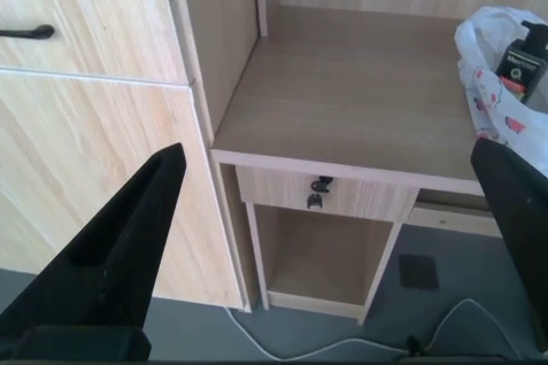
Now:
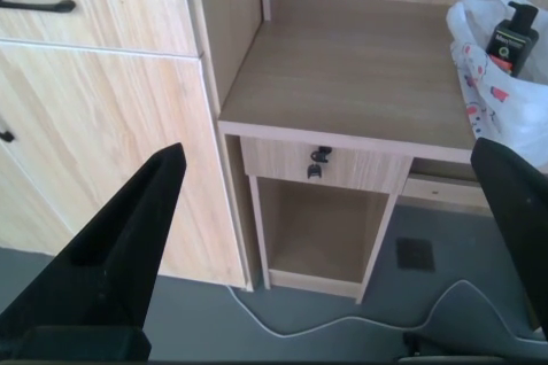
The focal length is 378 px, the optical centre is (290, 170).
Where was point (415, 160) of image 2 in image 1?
[421, 190]
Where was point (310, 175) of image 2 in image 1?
[310, 204]
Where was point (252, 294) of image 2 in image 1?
[250, 315]
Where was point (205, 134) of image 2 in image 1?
[197, 162]
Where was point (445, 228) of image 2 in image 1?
[449, 245]
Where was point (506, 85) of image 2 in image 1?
[522, 117]
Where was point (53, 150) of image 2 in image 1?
[38, 176]
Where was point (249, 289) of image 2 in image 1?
[248, 311]
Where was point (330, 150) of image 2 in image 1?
[331, 180]
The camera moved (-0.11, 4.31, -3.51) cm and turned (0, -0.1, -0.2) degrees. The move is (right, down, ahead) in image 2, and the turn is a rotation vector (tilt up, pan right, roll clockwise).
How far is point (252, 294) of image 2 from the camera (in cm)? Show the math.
Match in image 1: (250, 315)
Lens distortion: small
With the camera's turn undone = (250, 315) rotated by (0, 0.1, 0.2) degrees = (250, 315)
Disparity in y = 315 - 294 = 21 px
Pixels from centre = 315 - 170 = 145 px
Depth = (focal length × move down - pixels from centre × move ahead) / disparity = (378 × 4.31 - 145 × (-3.51)) / 21 = (1629.18 - (-508.95)) / 21 = 2138.13 / 21 = 101.8 cm
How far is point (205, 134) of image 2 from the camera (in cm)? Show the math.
Match in image 1: (197, 162)
Lens distortion: small
With the camera's turn undone = (197, 162) rotated by (0, 0.1, 0.2) degrees = (198, 162)
Disparity in y = 162 - 134 = 28 px
Pixels from centre = 162 - 170 = -8 px
Depth = (focal length × move down - pixels from centre × move ahead) / disparity = (378 × 4.31 - (-8) × (-3.51)) / 28 = (1629.18 - 28.08) / 28 = 1601.1 / 28 = 57.2 cm
